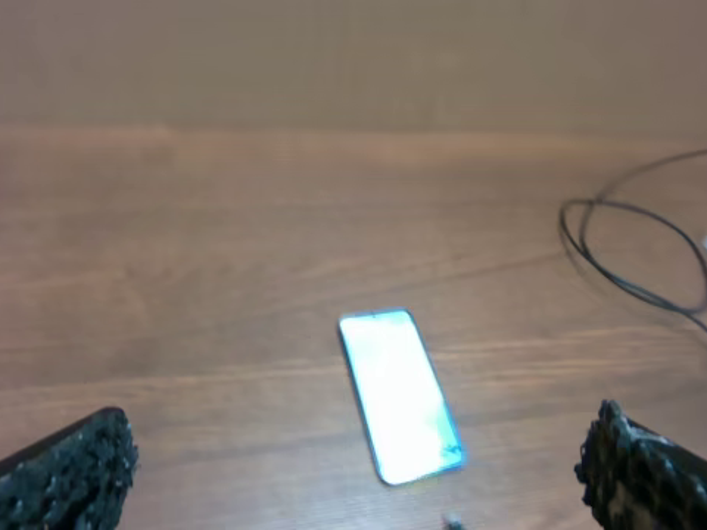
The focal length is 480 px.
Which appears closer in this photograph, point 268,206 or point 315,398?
point 315,398

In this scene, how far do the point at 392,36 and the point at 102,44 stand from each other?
0.345 metres

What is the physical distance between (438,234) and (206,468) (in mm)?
356

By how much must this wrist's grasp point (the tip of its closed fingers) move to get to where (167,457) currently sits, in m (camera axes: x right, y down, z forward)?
(-0.146, 0.115, 0.278)

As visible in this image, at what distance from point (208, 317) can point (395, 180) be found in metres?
0.306

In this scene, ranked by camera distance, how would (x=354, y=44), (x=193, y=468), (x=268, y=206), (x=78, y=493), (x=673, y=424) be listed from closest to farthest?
(x=78, y=493)
(x=193, y=468)
(x=673, y=424)
(x=268, y=206)
(x=354, y=44)

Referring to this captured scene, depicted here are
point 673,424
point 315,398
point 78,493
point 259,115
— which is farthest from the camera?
point 259,115

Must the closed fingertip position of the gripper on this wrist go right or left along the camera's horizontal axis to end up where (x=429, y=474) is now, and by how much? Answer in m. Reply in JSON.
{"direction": "right", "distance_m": 0.061}

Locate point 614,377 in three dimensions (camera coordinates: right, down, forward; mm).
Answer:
(267, 115, 478)

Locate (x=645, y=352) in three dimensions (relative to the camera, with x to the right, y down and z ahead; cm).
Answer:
(31.6, 9.5, 50.4)

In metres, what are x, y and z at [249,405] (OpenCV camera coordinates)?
(-0.088, 0.120, 0.409)

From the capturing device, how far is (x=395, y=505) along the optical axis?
37.2 cm

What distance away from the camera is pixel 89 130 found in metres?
0.611

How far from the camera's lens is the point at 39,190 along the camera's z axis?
0.533 m

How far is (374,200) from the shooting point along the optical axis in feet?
1.971

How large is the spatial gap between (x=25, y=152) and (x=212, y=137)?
0.214m

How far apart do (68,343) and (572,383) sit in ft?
1.545

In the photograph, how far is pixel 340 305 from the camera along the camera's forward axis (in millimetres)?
490

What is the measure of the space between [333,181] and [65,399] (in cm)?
37.3

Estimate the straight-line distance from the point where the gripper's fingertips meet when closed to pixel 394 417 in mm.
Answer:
338

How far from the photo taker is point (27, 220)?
505 mm

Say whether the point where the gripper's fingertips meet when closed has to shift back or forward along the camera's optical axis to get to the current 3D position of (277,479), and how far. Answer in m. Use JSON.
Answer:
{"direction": "forward", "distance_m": 0.278}

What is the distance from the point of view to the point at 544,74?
2.265 ft

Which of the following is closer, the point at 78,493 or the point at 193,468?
the point at 78,493

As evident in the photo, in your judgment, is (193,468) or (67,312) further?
(67,312)

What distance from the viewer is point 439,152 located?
0.688 metres

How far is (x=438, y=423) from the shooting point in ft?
1.375
